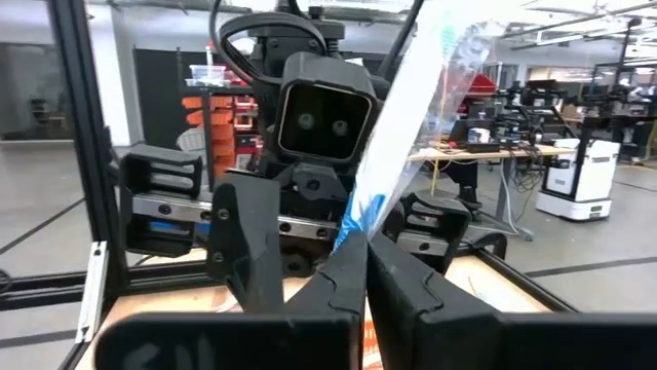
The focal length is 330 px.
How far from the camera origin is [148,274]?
2.018ft

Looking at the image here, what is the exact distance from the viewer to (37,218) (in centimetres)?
301.6

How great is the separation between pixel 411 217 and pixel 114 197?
0.529 meters

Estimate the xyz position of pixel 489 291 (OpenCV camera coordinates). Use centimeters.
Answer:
(29.4, 19.4, 60.9)

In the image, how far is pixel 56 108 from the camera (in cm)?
446.3

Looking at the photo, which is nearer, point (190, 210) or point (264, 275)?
point (264, 275)

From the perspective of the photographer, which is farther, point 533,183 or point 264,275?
point 533,183

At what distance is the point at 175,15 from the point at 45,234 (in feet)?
10.306

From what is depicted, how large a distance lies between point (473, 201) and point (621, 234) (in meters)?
1.284

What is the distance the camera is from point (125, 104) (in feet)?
14.726

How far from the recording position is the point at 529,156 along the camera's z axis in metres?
2.608

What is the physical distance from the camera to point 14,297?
21.33 inches

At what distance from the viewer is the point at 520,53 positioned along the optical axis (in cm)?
479.0

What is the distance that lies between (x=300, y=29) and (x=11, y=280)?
704 mm

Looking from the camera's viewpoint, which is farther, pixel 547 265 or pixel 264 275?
pixel 547 265

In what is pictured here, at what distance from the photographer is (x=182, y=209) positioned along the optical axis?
0.165 m

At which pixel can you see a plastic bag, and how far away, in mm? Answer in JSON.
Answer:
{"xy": [358, 210], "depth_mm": 107}

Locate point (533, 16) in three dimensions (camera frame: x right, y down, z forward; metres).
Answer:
(2.893, -2.409, 4.668)
